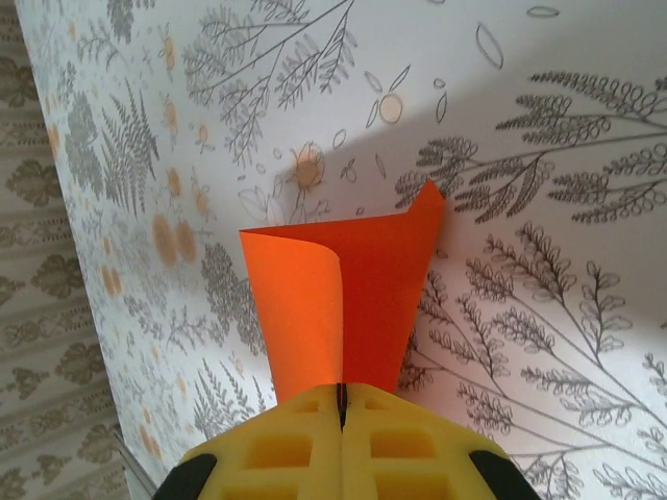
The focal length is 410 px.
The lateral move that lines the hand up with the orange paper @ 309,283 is 9 millimeters to the left.
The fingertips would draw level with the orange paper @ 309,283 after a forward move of 35 millimeters.
